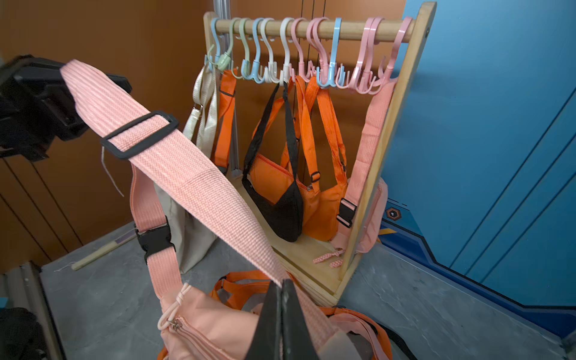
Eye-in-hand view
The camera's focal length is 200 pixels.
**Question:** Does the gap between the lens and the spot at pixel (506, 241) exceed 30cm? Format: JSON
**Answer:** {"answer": true}

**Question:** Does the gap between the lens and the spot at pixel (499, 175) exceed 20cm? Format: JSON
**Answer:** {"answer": true}

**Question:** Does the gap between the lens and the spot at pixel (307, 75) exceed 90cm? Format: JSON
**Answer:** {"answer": false}

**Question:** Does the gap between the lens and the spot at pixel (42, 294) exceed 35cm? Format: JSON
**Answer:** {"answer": true}

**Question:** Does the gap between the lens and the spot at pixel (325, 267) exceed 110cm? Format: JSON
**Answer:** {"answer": false}

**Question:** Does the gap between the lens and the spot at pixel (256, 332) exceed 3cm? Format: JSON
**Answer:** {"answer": true}

